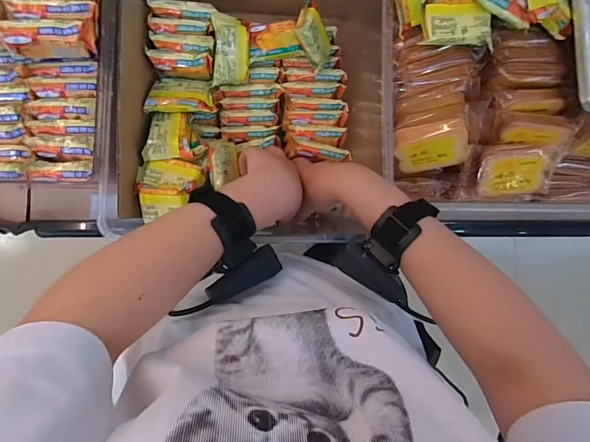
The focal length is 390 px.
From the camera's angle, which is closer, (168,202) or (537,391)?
(537,391)

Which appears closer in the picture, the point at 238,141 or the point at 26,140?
the point at 26,140

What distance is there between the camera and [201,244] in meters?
0.32

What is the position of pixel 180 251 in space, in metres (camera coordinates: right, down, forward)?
(-0.090, 0.023, 0.308)

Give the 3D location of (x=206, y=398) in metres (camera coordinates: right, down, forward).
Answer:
(-0.049, 0.097, 0.221)

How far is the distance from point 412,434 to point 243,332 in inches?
5.31

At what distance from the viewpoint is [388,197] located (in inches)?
14.47

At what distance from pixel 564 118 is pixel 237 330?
0.40 metres

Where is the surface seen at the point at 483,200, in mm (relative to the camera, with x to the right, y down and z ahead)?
(221, -26, 470)

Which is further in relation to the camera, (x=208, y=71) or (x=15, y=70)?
(x=208, y=71)

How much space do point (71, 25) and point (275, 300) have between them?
0.31 m

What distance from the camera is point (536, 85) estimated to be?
0.42m

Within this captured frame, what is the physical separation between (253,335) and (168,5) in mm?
388

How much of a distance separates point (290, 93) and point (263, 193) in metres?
0.19

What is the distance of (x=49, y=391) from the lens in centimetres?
21.0

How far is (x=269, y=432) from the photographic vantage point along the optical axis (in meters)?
0.21

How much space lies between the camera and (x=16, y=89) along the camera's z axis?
0.37 metres

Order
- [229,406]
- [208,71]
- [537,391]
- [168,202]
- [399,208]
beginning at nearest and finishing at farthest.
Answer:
[229,406], [537,391], [399,208], [168,202], [208,71]

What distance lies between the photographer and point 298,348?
29.3 centimetres

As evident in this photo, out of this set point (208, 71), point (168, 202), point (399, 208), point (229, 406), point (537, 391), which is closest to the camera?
point (229, 406)

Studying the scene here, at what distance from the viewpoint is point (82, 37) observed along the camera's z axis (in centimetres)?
35.3

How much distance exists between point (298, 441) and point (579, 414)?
170 mm

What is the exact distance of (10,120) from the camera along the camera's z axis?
37.9 centimetres
